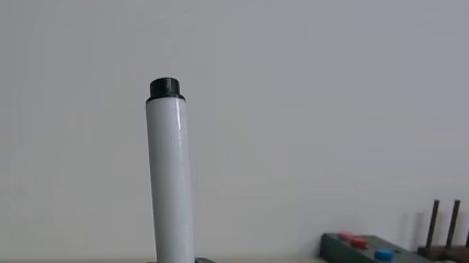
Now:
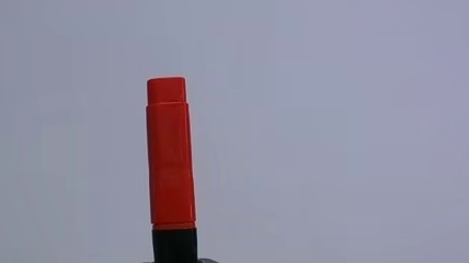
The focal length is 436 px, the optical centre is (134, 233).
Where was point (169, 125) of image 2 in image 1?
moved
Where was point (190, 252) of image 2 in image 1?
on the gripper
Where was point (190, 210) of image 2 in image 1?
moved
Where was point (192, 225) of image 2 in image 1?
moved
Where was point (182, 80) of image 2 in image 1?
moved
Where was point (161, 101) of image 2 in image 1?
moved
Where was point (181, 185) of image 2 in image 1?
moved
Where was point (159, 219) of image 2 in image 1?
moved
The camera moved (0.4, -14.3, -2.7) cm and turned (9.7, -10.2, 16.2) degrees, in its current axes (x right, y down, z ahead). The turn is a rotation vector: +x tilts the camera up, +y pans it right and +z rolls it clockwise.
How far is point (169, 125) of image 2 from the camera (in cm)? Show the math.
In image 1: it moved, so can't triangulate
Depth: about 9.9 cm
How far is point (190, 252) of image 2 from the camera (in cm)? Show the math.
In image 1: it moves with the camera, so can't triangulate
Depth: about 9.5 cm
